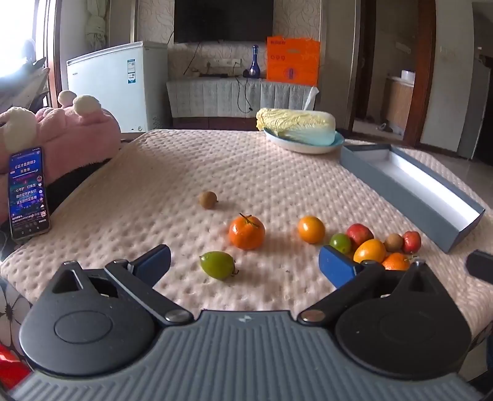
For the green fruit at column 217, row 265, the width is three centimetres.
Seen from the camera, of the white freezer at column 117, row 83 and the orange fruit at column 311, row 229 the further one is the white freezer.
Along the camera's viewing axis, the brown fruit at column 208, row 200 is thirty-one centimetres out.
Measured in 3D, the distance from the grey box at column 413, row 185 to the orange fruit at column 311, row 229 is thirty-three centimetres.
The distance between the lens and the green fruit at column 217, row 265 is twenty-one centimetres.
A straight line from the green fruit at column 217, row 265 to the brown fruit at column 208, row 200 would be twelve centimetres long.
